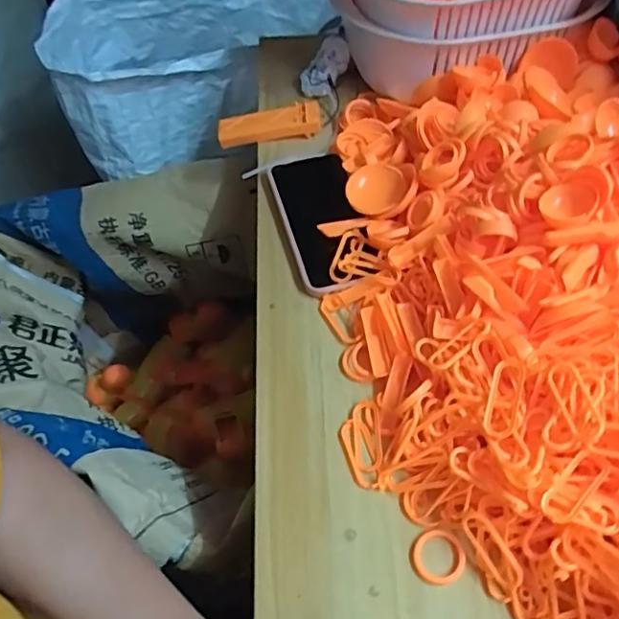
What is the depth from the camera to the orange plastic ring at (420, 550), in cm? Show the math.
Edges: (438, 527), (438, 586)
Real size across the view ~ 4.0 cm
Size in pixels = 586 - 527 = 59 px
Focal length ~ 550 px
Distance = focal length * real size / size in pixels = 550 * 4.0 / 59 = 37.3 cm
